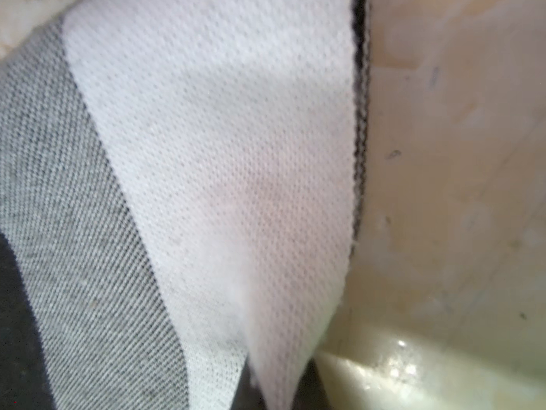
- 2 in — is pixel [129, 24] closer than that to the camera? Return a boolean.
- False
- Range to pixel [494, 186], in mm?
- 74 mm
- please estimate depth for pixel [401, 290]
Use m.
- 0.09 m
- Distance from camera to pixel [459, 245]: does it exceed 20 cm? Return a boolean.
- False
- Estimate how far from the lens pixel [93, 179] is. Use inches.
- 3 in
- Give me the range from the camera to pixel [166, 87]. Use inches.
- 3 in
